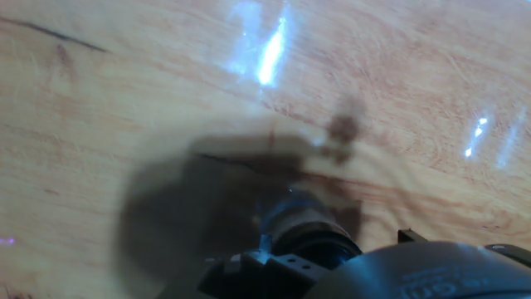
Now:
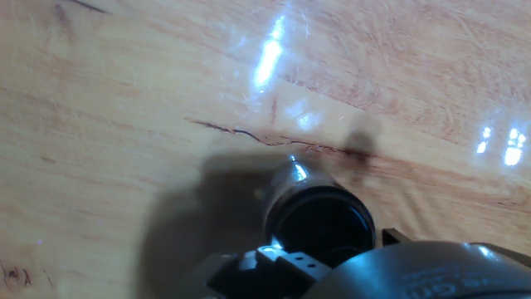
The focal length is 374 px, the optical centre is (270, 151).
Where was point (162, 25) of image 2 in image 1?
[162, 62]
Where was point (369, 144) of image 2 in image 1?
[362, 173]
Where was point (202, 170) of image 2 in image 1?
[200, 199]
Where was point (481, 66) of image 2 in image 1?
[468, 99]
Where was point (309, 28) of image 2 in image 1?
[305, 64]
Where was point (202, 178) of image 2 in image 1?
[202, 208]
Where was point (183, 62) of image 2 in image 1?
[183, 98]
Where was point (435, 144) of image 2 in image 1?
[423, 172]
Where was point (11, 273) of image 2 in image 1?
[16, 298]
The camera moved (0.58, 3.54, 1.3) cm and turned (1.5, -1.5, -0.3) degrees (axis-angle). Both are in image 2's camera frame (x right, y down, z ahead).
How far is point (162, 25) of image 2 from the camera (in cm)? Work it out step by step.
In image 1: (162, 62)
Lens distortion: small
With the camera's turn undone = (162, 62) rotated by (-1.5, 1.5, 0.3) degrees = (174, 72)
Disparity in y = 72 - 25 = 47 px
Pixels from centre = 72 - 151 = -79 px
Depth = (focal length · move down - pixels from centre · move ahead) / disparity = (374 · 3.54 - (-79) · 1.3) / 47 = (1323.96 - (-102.7)) / 47 = 1426.66 / 47 = 30.4 cm
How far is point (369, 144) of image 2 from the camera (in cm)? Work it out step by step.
In image 1: (362, 173)
Lens distortion: small
With the camera's turn undone = (362, 173) rotated by (-1.5, 1.5, 0.3) degrees = (372, 184)
Disparity in y = 184 - 144 = 40 px
Pixels from centre = 184 - 151 = 33 px
Depth = (focal length · move down - pixels from centre · move ahead) / disparity = (374 · 3.54 - 33 · 1.3) / 40 = (1323.96 - 42.9) / 40 = 1281.06 / 40 = 32.0 cm
